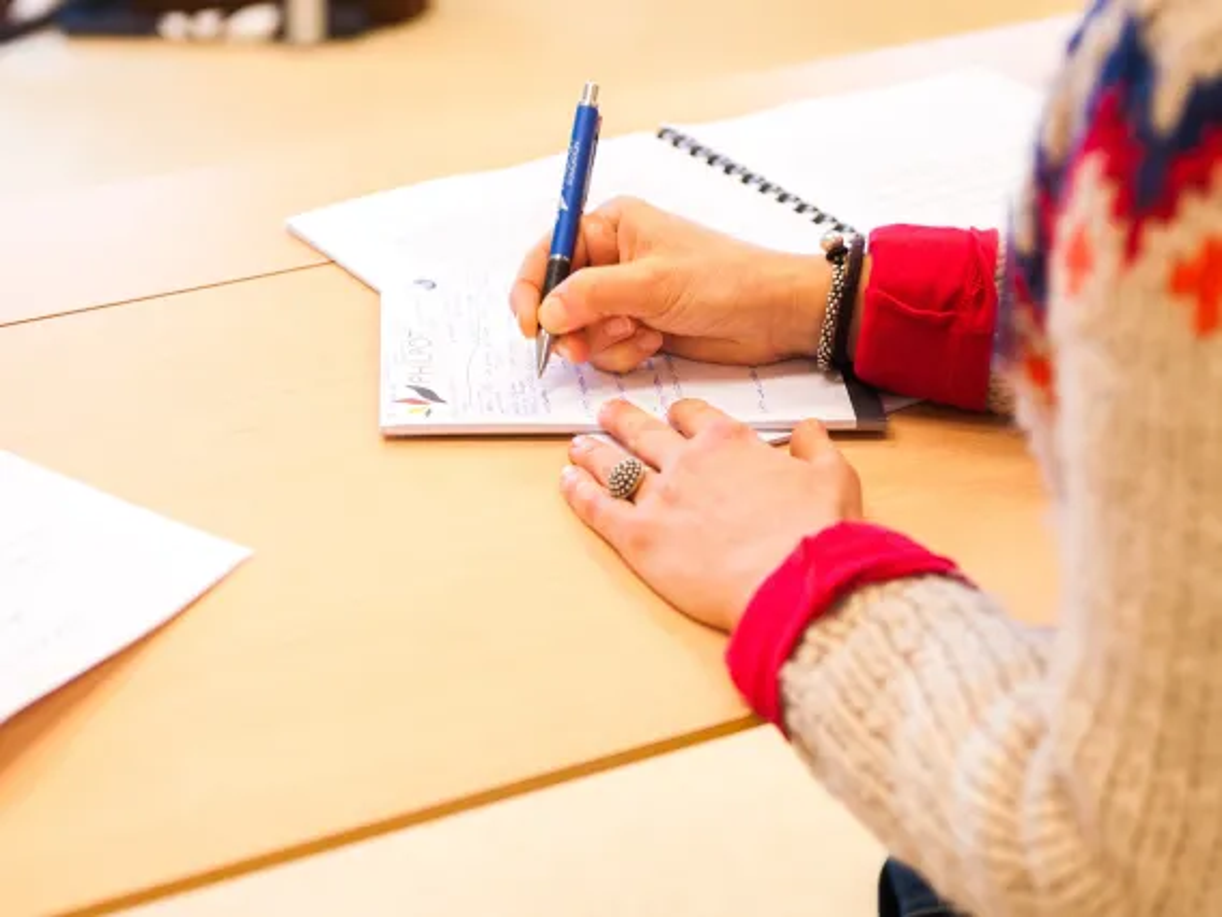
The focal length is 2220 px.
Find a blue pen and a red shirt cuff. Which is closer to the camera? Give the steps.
Blue pen: at (571, 203), depth ≈ 103.4 cm
Red shirt cuff: at (812, 599), depth ≈ 82.3 cm
Compare the depths: 82.3 < 103.4
Closer: red shirt cuff
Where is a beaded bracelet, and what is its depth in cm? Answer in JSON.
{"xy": [840, 298], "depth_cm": 100.9}
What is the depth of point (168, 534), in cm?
90.0
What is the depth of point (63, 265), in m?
1.096
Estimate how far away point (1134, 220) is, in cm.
66.5
